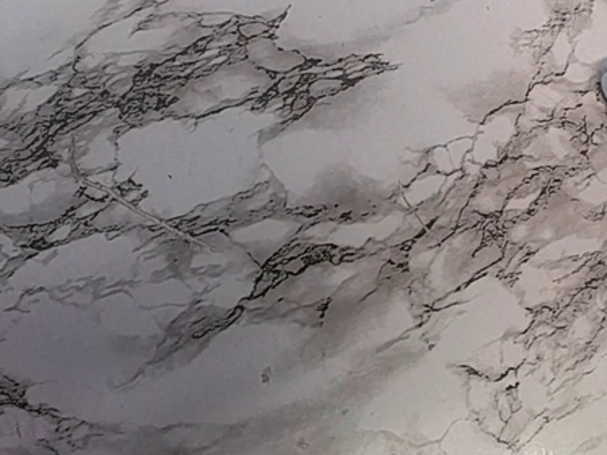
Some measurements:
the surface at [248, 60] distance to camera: 188mm.
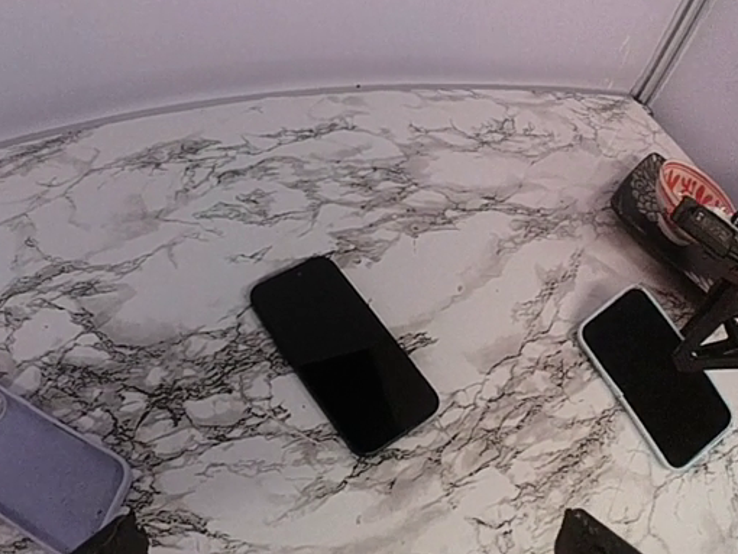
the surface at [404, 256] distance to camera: 403mm.
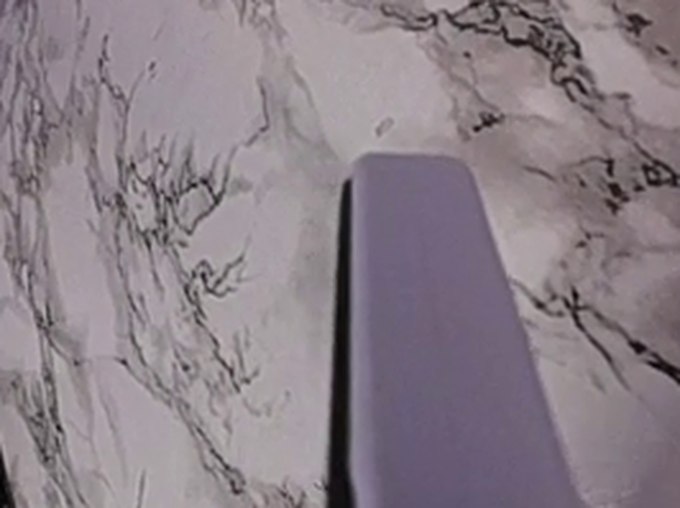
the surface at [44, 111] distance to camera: 423mm.
